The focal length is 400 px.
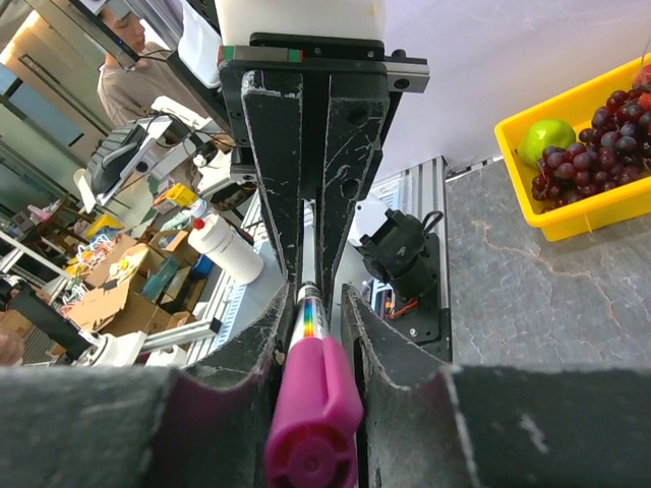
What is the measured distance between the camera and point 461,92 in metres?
0.692

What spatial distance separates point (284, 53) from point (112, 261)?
3325 mm

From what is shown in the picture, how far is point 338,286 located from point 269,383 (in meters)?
0.659

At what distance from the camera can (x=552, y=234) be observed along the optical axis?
51.5 centimetres

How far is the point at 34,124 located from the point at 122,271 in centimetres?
315.6

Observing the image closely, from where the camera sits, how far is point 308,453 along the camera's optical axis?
0.206ft

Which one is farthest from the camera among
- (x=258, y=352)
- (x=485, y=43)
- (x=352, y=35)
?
(x=485, y=43)

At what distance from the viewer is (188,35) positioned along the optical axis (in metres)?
0.373

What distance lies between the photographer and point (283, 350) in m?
0.098

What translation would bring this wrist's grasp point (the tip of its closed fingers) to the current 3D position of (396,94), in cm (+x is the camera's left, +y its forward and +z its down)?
(-3.2, 1.3, -8.0)

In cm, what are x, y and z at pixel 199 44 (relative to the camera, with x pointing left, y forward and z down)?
(11.5, 36.6, -18.6)

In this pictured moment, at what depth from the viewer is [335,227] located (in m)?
0.175

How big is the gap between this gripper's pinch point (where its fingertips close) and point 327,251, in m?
0.034

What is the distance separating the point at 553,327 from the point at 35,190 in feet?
17.981

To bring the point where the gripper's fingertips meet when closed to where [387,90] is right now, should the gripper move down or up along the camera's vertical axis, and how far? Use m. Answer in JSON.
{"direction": "up", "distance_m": 0.072}

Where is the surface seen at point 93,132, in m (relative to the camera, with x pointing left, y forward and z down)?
(2.783, 4.753, -1.352)

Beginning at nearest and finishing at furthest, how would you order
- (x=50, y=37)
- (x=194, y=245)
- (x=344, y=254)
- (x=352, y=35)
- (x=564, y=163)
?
(x=352, y=35) < (x=564, y=163) < (x=344, y=254) < (x=194, y=245) < (x=50, y=37)

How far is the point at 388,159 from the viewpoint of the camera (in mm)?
826

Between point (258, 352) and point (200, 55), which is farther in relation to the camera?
point (200, 55)

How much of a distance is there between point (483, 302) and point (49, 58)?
17.739 feet

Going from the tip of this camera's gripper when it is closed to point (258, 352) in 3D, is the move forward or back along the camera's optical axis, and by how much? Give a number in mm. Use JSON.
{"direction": "back", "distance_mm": 64}

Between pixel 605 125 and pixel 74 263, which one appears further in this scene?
pixel 74 263

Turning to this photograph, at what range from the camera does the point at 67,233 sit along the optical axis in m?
4.501

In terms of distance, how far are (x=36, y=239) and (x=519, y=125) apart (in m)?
4.957

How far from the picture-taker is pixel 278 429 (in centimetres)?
6.3

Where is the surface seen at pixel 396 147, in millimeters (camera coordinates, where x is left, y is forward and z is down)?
(-146, 803, -195)

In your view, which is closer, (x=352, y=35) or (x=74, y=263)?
(x=352, y=35)
